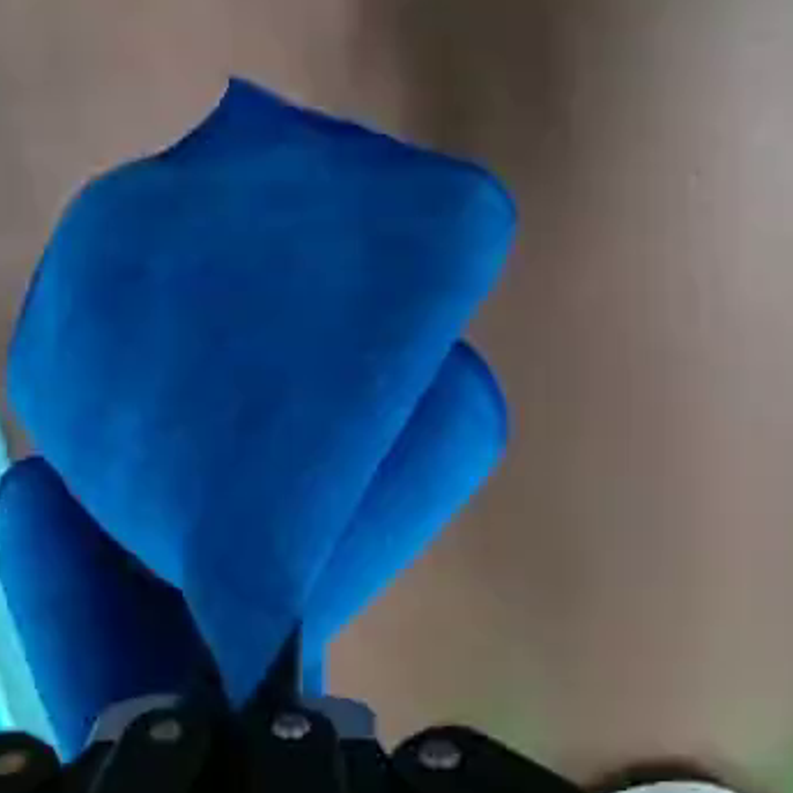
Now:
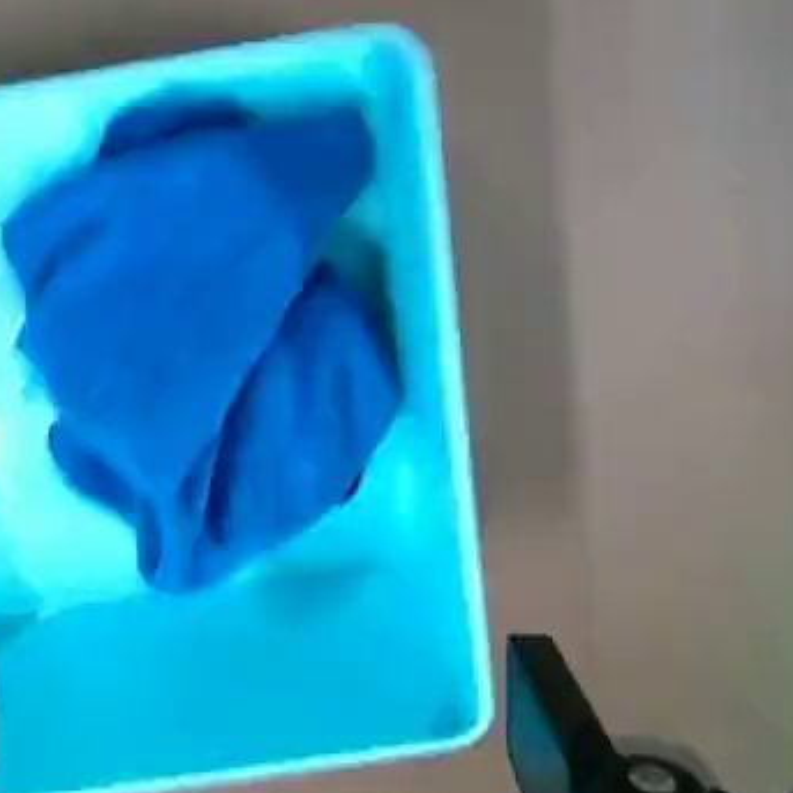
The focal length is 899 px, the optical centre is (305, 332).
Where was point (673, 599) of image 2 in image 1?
hidden
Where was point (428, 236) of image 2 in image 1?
out of view
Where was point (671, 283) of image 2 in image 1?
hidden
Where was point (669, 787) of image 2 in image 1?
on the gripper
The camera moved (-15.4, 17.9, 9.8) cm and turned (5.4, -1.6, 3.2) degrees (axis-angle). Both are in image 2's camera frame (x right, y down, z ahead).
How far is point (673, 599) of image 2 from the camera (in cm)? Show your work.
In image 1: hidden, so can't triangulate
Depth ≈ 41.7 cm
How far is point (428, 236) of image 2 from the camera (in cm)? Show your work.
In image 1: out of view, so can't triangulate
Depth ≈ 25.3 cm
